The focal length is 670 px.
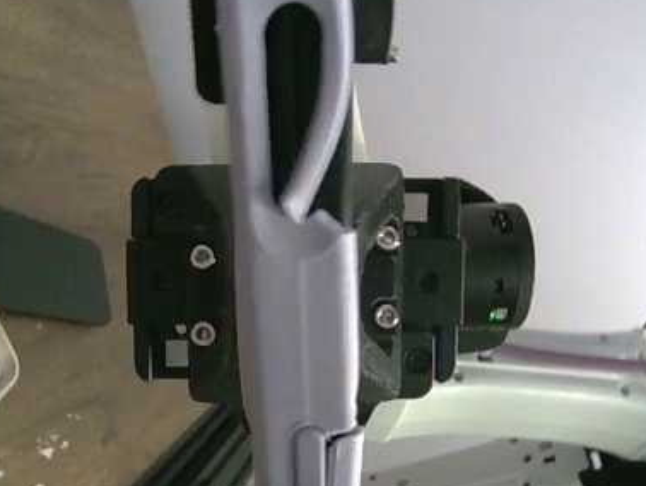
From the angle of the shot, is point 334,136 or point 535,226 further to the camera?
point 535,226

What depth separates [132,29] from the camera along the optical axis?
30.02 inches

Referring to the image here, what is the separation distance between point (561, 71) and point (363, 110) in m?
0.221

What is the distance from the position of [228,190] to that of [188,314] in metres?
0.040

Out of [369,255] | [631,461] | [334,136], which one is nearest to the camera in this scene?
[334,136]

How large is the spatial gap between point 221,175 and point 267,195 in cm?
11.2

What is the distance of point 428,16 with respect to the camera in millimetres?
789

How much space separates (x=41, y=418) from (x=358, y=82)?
53.4cm

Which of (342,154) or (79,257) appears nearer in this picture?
(342,154)

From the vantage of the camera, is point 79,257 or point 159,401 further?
point 159,401

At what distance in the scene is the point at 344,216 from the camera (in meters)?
0.073

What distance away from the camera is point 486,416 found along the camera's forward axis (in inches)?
13.89

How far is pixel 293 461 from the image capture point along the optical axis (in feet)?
0.244

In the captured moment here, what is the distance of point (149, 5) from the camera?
83.5cm

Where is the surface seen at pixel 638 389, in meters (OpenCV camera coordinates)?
(0.170, 0.079, 0.361)

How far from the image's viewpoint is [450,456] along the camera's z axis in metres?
0.475

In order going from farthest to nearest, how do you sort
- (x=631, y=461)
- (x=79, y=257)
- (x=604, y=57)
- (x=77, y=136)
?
(x=604, y=57) → (x=77, y=136) → (x=79, y=257) → (x=631, y=461)

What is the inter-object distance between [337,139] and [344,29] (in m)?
0.011

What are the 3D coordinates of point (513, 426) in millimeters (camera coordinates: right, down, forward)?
(103, 100, 360)

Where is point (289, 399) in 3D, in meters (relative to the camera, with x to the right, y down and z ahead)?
(-0.004, 0.018, 0.074)

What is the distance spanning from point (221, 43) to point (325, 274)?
0.026 meters

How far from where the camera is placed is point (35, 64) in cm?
54.0

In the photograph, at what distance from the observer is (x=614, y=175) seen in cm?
76.8
